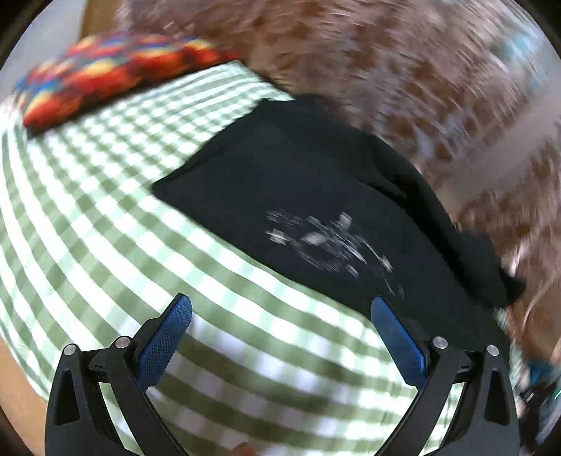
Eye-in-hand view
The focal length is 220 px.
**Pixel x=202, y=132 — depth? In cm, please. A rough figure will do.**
24 cm

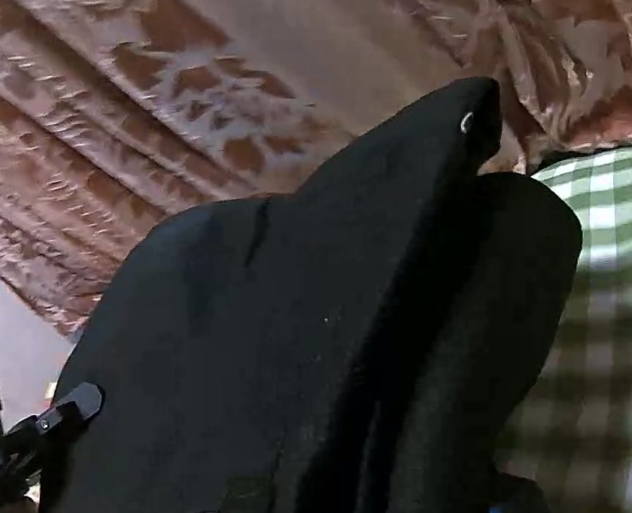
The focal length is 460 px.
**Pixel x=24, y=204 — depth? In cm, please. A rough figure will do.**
70 cm

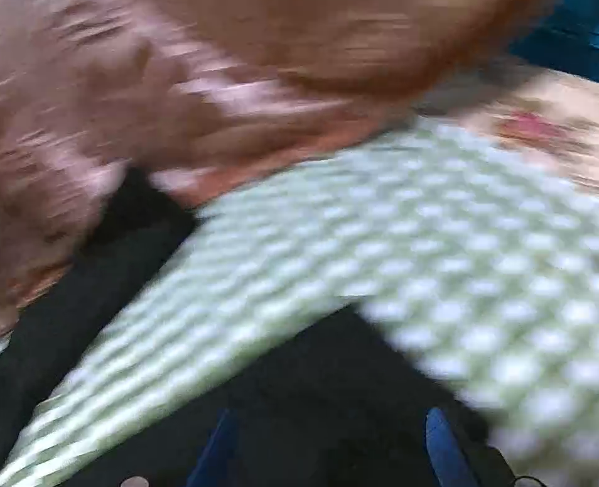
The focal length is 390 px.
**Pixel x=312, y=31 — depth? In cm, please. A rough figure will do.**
33 cm

